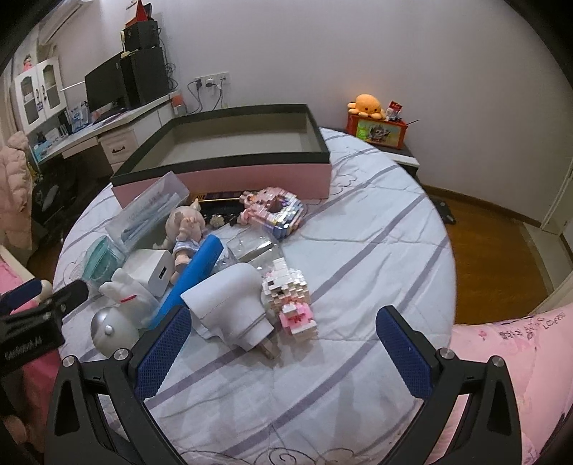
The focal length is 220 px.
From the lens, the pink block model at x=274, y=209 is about 213 mm away.
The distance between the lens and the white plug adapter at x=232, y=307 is 128 mm.
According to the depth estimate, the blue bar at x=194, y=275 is 158 mm from the camera.
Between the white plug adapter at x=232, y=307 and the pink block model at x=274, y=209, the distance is 114 mm.
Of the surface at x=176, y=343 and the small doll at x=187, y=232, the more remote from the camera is the small doll at x=187, y=232.
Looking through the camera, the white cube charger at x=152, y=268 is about 165 mm away.
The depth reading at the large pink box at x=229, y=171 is 222 mm.
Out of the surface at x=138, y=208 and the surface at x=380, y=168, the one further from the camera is the surface at x=380, y=168.
